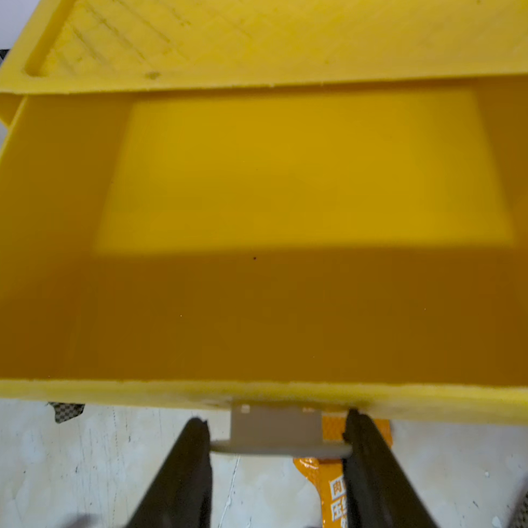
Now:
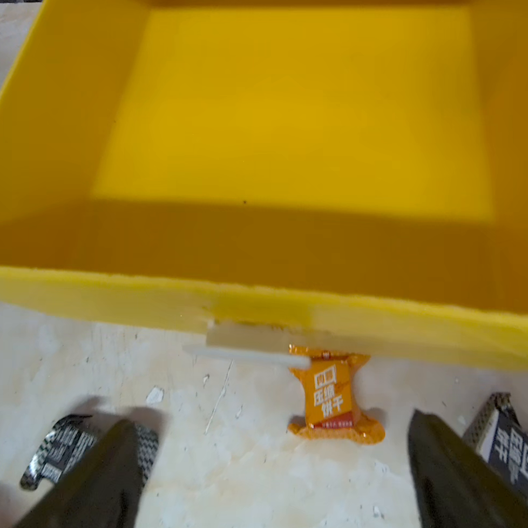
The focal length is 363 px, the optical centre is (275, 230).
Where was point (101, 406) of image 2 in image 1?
[92, 527]
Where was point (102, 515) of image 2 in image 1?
on the gripper
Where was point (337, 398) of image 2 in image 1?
hidden
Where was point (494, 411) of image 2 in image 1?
out of view
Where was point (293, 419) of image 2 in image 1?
out of view
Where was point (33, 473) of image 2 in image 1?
out of view
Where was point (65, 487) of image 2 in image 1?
on the gripper
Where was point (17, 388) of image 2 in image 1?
out of view
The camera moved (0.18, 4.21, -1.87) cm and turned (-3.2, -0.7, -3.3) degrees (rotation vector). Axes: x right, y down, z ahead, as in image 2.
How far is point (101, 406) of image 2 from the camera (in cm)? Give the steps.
Match in image 1: (92, 527)
Lens distortion: small, but non-square pixels can throw off triangulation
Depth ≈ 27.9 cm
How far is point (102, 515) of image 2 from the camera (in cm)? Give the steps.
Match in image 1: it moves with the camera, so can't triangulate
Depth ≈ 7.7 cm
